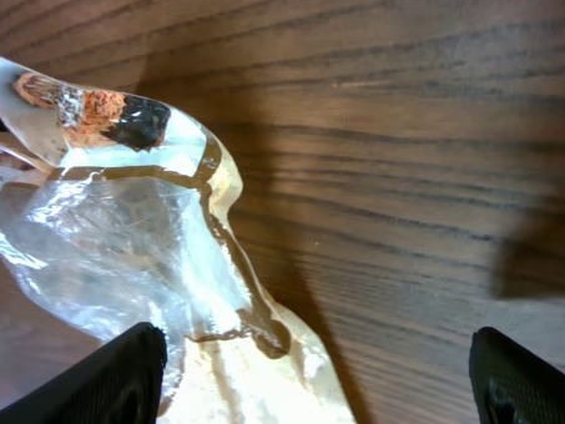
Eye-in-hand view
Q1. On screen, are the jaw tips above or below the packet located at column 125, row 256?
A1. below

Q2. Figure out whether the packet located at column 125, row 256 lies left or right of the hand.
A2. left

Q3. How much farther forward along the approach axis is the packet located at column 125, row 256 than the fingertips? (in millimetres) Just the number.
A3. 39

